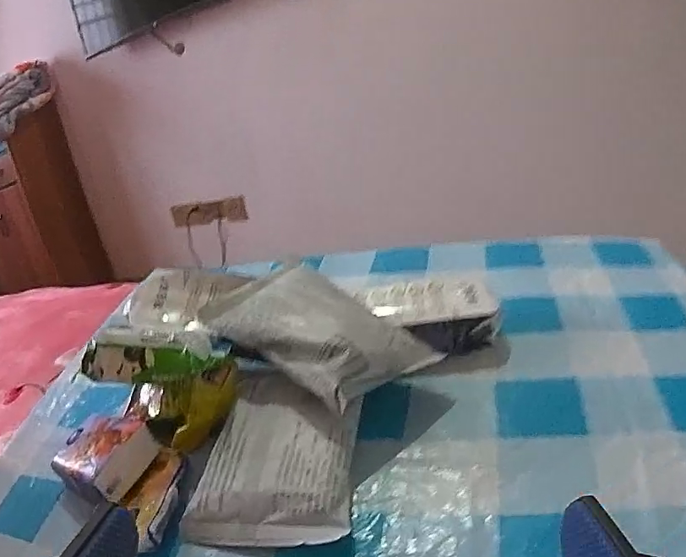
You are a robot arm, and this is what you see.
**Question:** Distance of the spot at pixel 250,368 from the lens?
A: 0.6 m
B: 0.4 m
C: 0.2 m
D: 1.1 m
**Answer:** B

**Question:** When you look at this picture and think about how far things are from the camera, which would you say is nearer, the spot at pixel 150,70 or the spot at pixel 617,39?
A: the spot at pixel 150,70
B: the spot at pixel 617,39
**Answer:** B

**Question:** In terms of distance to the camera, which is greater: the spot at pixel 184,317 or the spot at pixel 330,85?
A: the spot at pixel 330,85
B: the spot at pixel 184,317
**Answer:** A

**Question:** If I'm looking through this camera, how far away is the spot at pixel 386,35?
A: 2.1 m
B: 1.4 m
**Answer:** B

